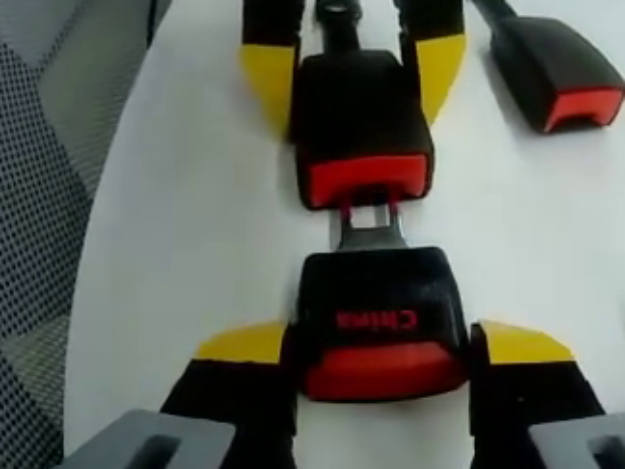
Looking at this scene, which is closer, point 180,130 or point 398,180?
point 398,180

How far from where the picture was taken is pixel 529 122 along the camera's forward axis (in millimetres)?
183

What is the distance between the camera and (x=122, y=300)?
15.6cm

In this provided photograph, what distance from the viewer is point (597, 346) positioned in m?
0.129

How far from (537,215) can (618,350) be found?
71mm

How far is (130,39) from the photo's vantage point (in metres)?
0.239

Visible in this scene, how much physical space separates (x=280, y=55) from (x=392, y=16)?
5.00 inches

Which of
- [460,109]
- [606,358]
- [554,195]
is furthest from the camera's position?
[460,109]

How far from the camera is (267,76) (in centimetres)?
14.7

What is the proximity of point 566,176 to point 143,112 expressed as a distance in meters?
0.224

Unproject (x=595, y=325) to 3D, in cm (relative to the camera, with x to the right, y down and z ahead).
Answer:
(11.0, 4.2, 13.3)

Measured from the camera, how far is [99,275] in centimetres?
16.1

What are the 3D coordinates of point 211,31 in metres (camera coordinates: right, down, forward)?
(-0.070, -0.129, 0.239)

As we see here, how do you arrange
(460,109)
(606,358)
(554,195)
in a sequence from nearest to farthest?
(606,358) < (554,195) < (460,109)

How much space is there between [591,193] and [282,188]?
146 millimetres

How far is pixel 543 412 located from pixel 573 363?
0.065 ft

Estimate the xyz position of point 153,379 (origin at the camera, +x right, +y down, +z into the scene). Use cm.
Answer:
(-6.0, 5.6, 13.9)

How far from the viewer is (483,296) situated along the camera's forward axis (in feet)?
0.479

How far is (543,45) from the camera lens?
166mm

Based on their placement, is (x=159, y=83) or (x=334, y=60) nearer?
(x=334, y=60)

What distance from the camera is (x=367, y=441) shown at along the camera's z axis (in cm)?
12.5

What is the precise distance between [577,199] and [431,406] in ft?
0.380
